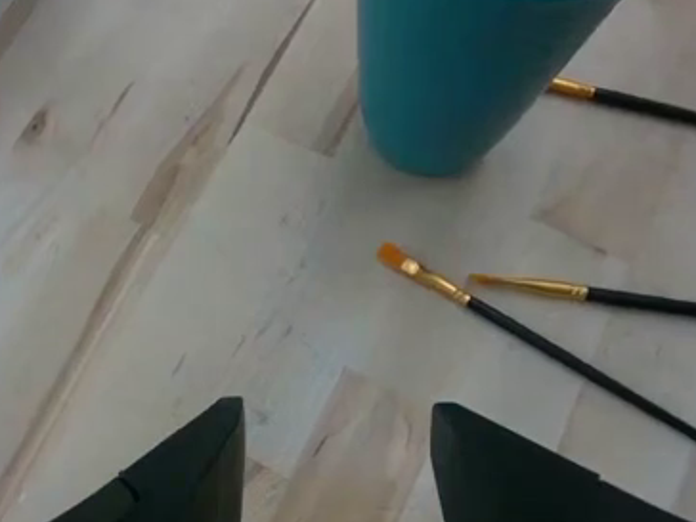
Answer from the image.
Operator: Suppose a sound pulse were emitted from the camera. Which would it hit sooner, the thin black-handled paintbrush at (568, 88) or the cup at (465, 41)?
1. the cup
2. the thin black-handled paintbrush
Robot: 1
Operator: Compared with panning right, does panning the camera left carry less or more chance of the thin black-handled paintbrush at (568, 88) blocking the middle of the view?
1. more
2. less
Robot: 2
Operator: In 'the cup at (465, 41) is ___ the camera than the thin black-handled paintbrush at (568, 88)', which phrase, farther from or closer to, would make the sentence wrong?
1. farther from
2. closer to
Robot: 1
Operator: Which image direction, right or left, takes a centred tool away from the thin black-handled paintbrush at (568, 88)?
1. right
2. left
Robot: 2
